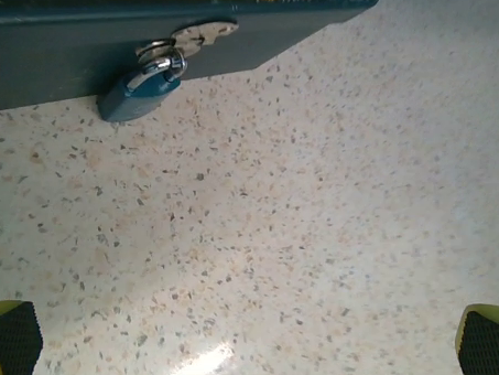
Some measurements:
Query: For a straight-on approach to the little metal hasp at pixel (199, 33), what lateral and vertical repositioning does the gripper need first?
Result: To center the little metal hasp at pixel (199, 33) on the tool axis, the gripper moves 14 millimetres to the left and 51 millimetres up.
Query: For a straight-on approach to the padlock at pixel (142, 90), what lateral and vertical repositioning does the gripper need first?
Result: To center the padlock at pixel (142, 90) on the tool axis, the gripper moves 37 millimetres to the left and 28 millimetres up.
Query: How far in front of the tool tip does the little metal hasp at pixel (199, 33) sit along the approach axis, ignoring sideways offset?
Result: Ignoring sideways offset, the little metal hasp at pixel (199, 33) is ahead of the fingertips along the approach axis by 64 millimetres.
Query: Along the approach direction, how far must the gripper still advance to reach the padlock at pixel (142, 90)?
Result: The approach depth from the fingertips to the padlock at pixel (142, 90) is about 79 millimetres.
